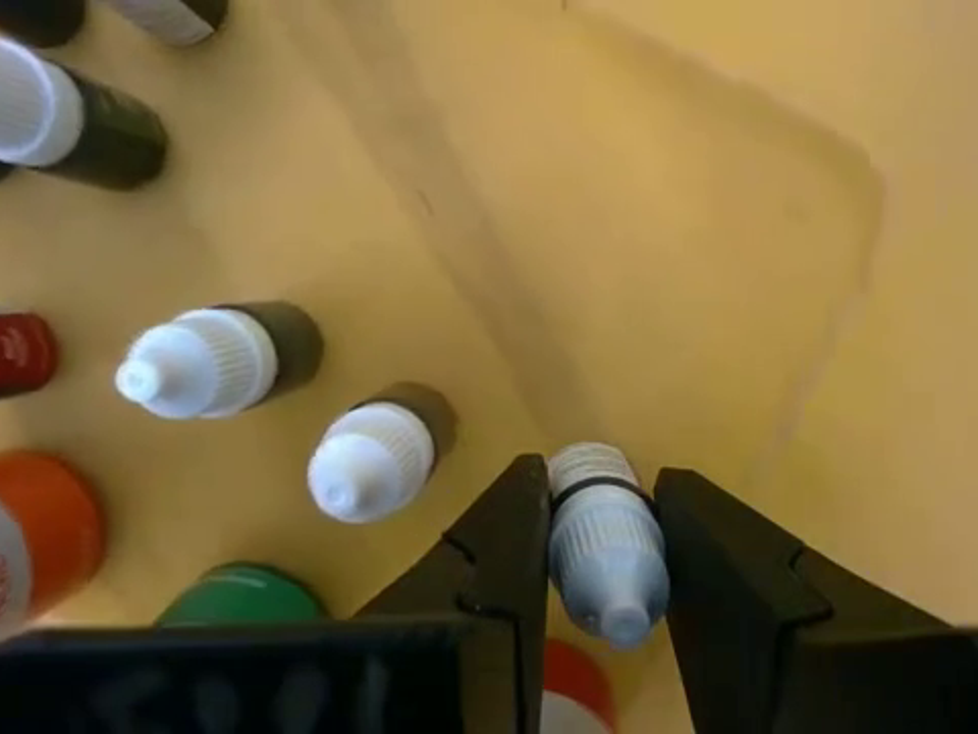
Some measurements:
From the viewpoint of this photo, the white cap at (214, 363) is 97mm away.
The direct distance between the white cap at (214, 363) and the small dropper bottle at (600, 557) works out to 63mm.
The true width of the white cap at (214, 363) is 25mm.
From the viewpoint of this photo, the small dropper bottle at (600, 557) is 87mm away.
